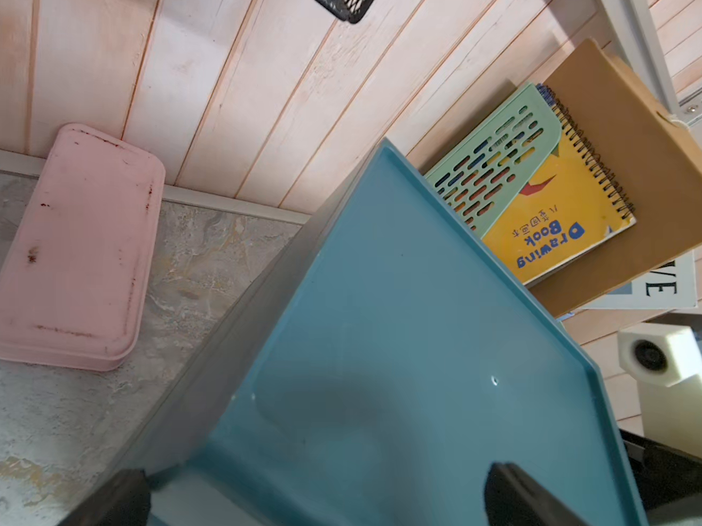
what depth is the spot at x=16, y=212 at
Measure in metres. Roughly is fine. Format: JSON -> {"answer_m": 0.26}
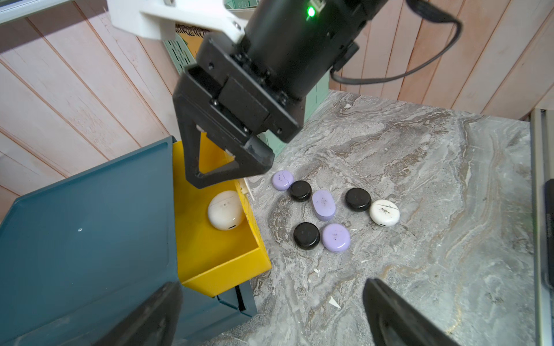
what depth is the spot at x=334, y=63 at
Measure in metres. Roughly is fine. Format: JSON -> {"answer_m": 0.11}
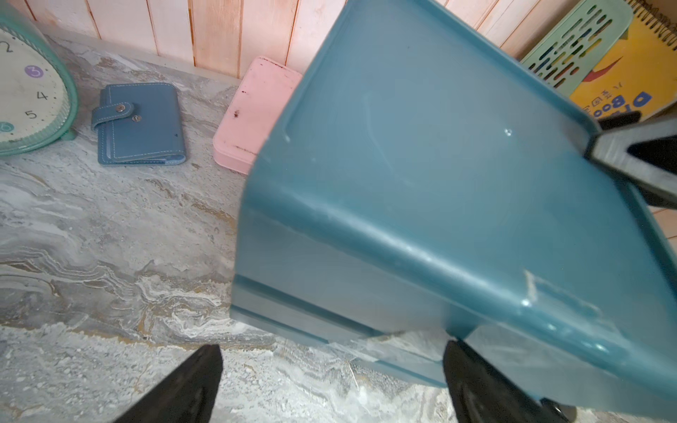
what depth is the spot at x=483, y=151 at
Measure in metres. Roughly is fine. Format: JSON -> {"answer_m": 0.10}
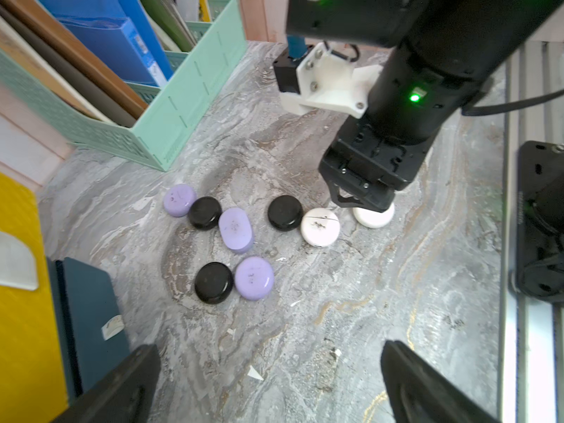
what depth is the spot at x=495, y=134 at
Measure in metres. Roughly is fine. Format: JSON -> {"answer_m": 0.35}
